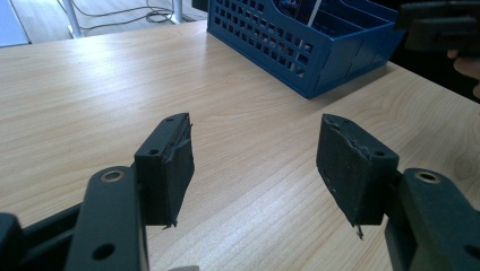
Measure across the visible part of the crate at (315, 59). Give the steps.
True span ≈ 28.9 cm
Edges: (234, 49), (394, 49)
Span in the image = 394 - 234 = 160 px
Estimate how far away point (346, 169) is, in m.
0.085
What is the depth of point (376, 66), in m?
0.449
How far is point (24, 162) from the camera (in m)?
0.216
